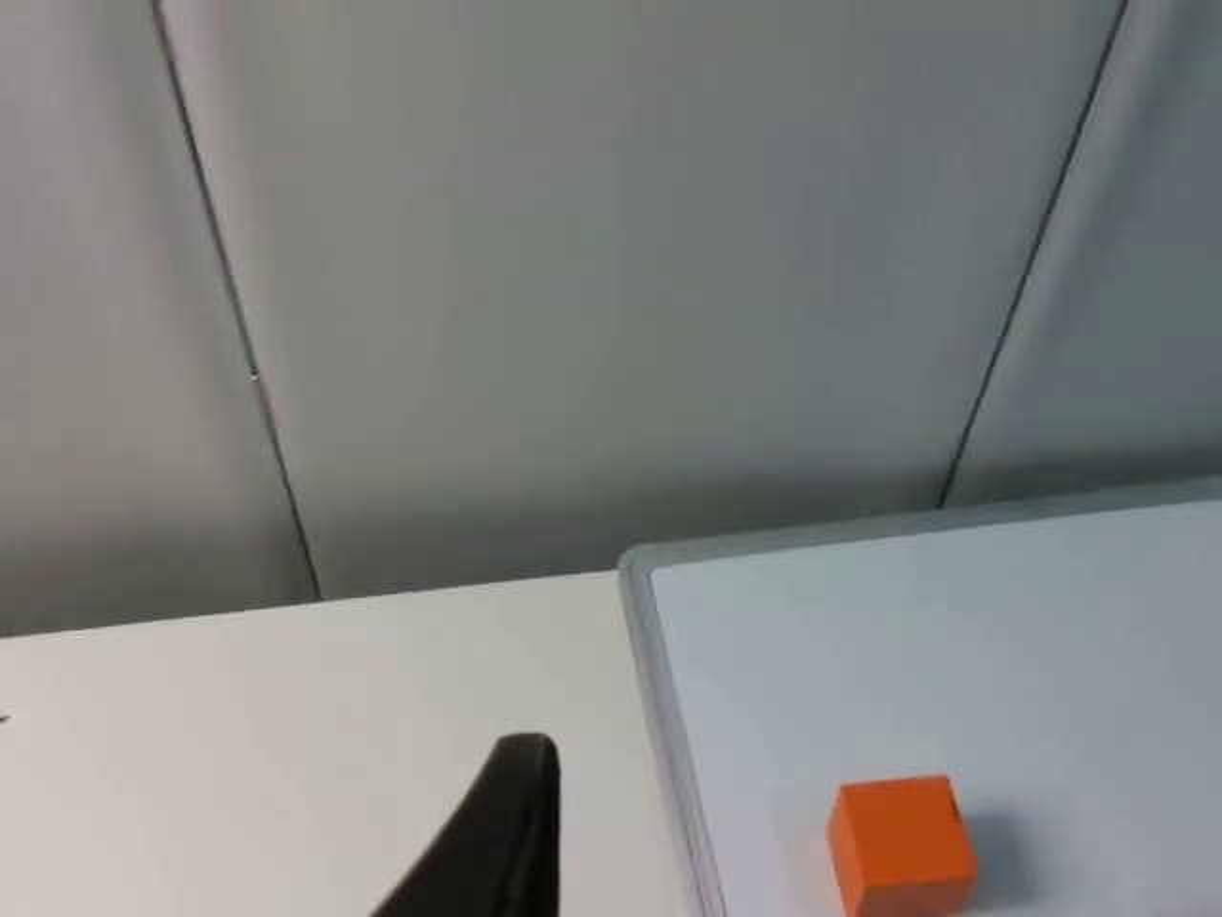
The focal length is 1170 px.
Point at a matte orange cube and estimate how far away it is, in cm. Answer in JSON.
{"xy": [898, 831], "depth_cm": 51.5}
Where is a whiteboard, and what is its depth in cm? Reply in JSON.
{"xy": [1033, 660], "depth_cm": 63.9}
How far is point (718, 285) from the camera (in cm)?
60.1
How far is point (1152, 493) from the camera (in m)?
0.721
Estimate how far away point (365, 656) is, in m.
0.646
